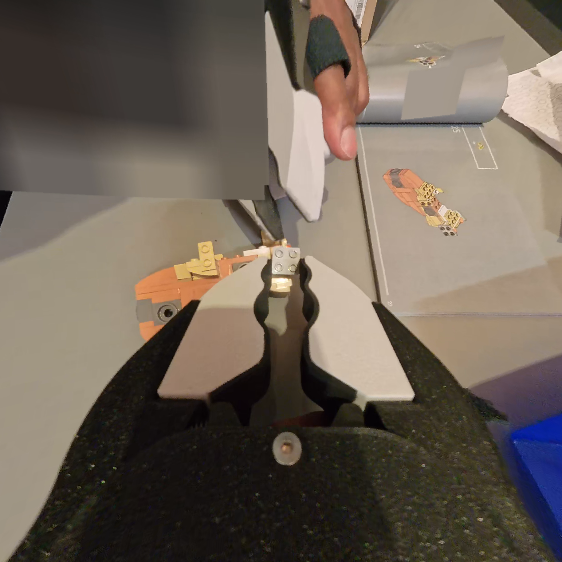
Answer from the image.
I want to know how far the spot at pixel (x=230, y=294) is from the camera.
It's 0.10 m away.
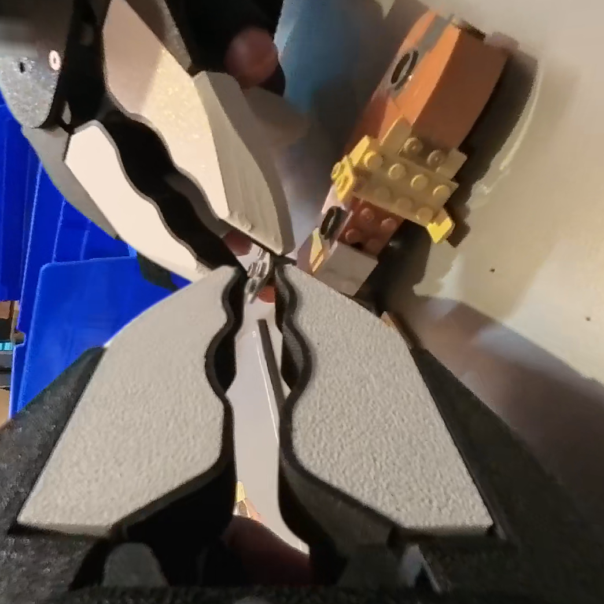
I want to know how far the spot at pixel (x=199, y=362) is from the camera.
It's 0.09 m away.
